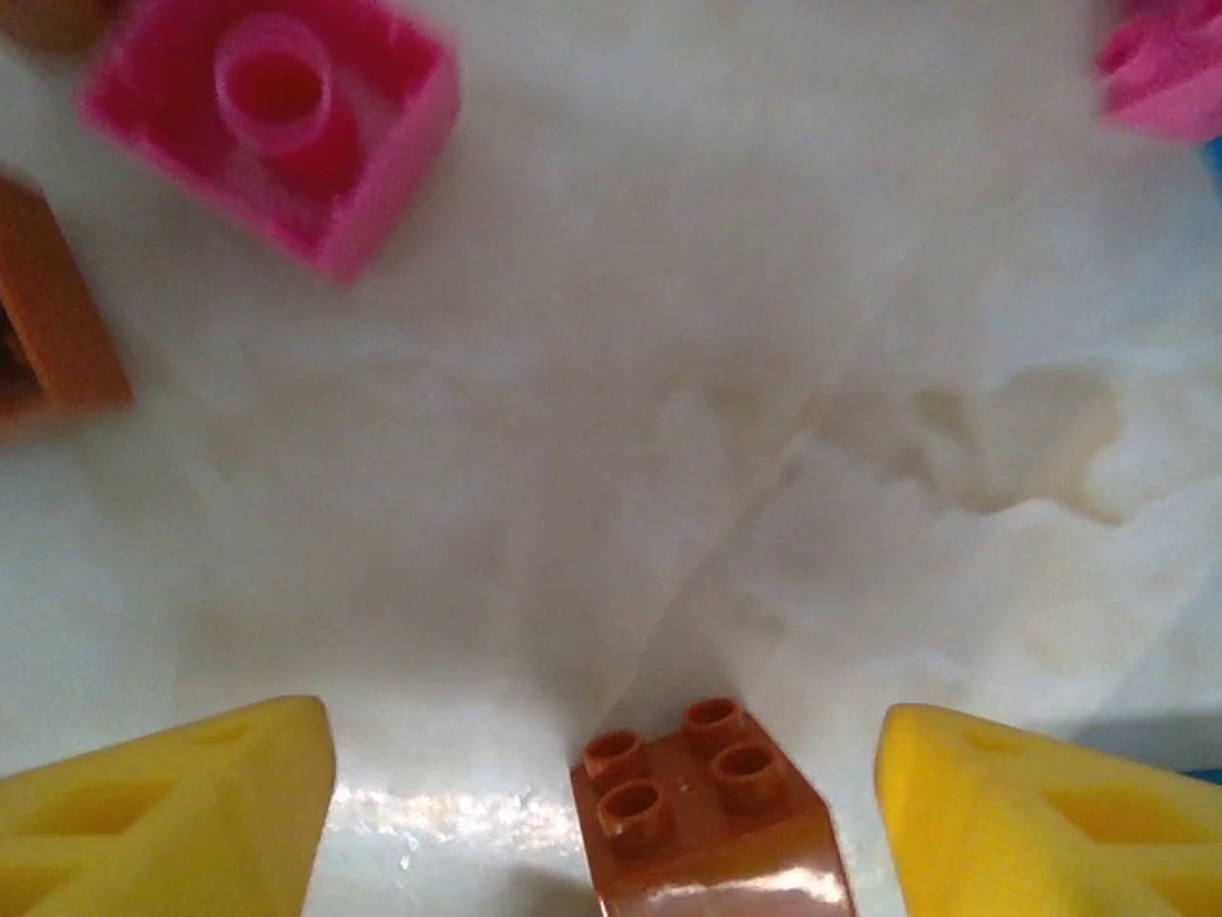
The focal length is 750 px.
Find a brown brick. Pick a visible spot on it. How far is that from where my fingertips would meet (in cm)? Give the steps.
Where the fingertips would meet: at (604, 739), depth ≈ 9.4 cm
Brown brick: at (711, 830), depth ≈ 9.7 cm
Ahead = object depth - fingertip depth = 9.7 - 9.4 = 0.3 cm
Right of the fingertips ≈ 1.4 cm
Down from the fingertips ≈ 1.3 cm
Distance = √(ahead² + right² + down²) = √(0.3² + 1.4² + 1.3²) = 1.9 cm
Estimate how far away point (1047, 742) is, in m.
0.079
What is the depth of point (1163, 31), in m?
0.110
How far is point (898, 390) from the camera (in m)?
0.125
